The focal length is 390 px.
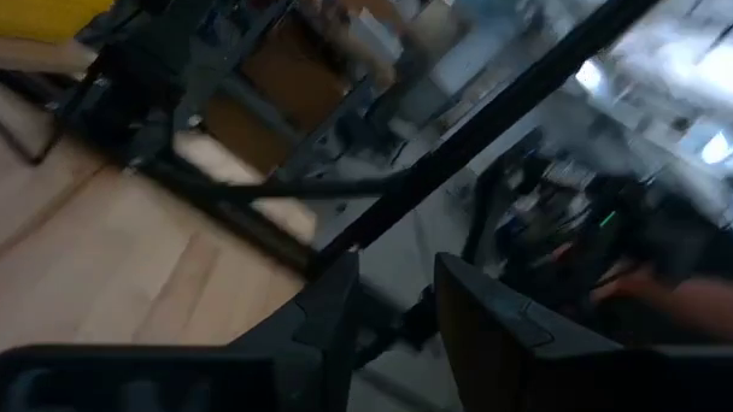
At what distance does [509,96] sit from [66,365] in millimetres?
527

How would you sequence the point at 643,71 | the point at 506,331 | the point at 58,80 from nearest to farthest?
the point at 506,331 < the point at 58,80 < the point at 643,71

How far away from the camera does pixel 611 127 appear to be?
15.220 feet

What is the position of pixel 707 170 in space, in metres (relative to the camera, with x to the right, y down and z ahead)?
(3.430, -0.358, 3.894)

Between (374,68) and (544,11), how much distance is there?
10.200 feet

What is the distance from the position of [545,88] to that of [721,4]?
4.115 metres

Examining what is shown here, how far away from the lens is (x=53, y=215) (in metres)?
0.404

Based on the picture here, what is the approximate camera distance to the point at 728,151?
3.718 metres

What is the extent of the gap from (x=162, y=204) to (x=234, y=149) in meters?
1.920

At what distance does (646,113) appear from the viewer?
4302 millimetres

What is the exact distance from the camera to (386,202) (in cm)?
57.0

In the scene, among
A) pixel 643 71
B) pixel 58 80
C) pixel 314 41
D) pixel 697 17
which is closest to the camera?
pixel 58 80

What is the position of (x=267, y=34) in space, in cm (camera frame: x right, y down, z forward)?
(-50.6, -87.5, 197.6)

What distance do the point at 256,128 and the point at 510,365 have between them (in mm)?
2359

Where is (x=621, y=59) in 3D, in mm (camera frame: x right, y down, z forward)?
(2825, -1623, 4282)

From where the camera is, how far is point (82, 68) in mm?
364

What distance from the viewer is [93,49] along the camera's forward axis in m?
0.377

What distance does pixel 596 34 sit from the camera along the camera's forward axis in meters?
0.446

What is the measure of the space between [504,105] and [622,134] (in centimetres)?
503.4

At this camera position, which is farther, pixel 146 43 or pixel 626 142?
pixel 626 142

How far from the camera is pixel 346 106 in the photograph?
2240mm

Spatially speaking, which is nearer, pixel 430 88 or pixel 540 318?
pixel 540 318

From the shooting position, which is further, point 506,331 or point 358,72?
point 358,72
